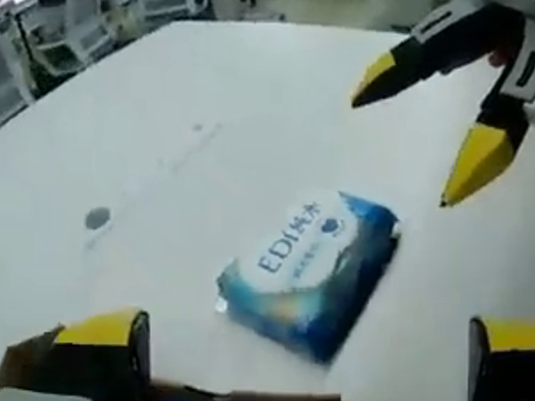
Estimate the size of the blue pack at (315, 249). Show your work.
True span ≈ 13.6 cm
Opposite edges: (267, 336), (346, 193)
Span in pixels = √((346 − 267)² + (336 − 193)²) = 163 px
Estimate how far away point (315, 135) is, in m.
0.52
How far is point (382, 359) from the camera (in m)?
0.27
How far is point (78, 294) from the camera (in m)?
0.34
